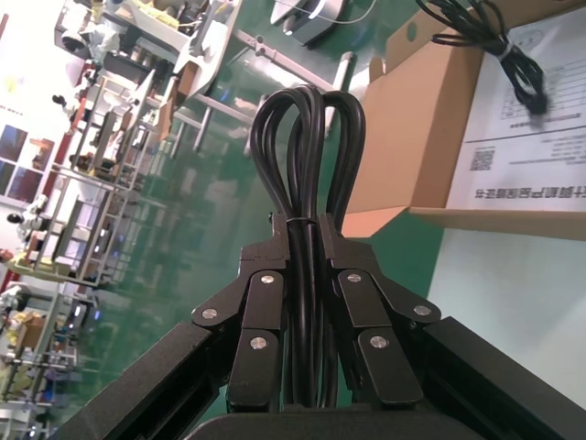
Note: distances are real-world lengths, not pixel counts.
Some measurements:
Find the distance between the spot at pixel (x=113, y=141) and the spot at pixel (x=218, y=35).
The distance is about 4.85 m.

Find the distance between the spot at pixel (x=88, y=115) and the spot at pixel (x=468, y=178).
The distance is about 6.48 m.

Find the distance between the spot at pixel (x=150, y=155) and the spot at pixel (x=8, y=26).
The distance is about 3.20 m.

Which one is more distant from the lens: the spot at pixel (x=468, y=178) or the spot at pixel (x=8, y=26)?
That would be the spot at pixel (x=8, y=26).

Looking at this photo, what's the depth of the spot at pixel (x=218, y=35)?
1.73 m or so.

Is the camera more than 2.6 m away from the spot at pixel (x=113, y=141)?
yes

